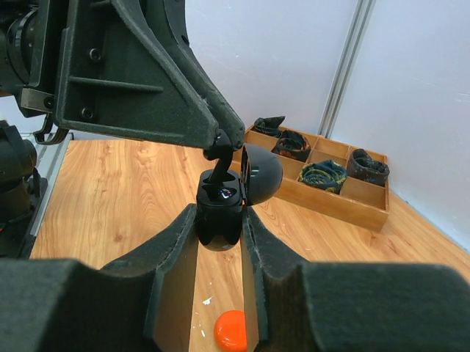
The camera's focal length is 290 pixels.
| gripper-closest of the black charging case located at <219, 220> and the orange case located at <230, 331> | black charging case |
